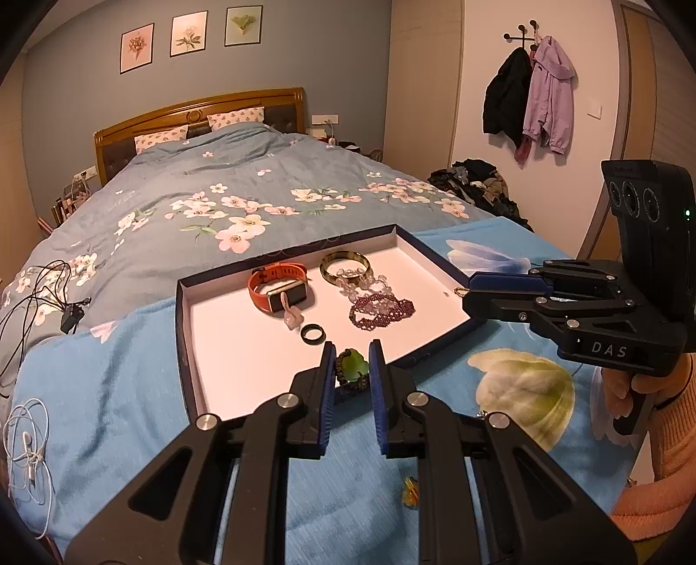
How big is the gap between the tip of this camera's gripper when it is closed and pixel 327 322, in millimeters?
134

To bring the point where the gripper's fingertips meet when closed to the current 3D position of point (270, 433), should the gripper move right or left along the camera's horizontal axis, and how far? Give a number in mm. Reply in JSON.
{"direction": "left", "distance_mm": 22}

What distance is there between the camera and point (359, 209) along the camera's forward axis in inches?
27.78

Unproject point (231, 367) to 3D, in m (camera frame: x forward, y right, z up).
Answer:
(0.211, -0.106, -0.077)

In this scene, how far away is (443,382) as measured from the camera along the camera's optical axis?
212mm

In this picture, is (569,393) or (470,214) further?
(470,214)

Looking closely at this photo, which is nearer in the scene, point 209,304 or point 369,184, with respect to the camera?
point 209,304

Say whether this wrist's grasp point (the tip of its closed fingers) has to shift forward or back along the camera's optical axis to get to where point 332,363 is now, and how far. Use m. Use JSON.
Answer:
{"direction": "back", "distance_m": 0.024}

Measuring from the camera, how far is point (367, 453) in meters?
0.163

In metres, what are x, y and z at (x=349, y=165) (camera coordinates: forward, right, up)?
(1.093, -0.009, 0.503)

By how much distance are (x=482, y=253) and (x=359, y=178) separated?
0.717 meters

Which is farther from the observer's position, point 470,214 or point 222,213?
point 470,214

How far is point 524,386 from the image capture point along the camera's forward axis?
0.660 feet

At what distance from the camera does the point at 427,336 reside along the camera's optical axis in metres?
0.255

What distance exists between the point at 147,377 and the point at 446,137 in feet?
7.235

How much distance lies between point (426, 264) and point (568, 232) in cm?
145.8

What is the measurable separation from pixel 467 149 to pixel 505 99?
56.5cm

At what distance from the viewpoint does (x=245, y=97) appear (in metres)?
1.605

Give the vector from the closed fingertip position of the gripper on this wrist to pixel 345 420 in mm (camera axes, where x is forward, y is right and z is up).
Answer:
(52, -4, -71)

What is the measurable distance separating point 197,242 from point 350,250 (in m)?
0.320

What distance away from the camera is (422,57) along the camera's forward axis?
160.1 centimetres

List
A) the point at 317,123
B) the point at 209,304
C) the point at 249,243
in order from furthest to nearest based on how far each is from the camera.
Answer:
the point at 317,123
the point at 249,243
the point at 209,304

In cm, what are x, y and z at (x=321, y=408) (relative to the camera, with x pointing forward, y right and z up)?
(7.8, -0.9, -4.1)

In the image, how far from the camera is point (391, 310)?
0.909 feet

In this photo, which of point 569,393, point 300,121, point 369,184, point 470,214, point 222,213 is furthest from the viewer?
point 300,121

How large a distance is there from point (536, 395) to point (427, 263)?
211 mm

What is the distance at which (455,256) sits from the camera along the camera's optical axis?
376mm
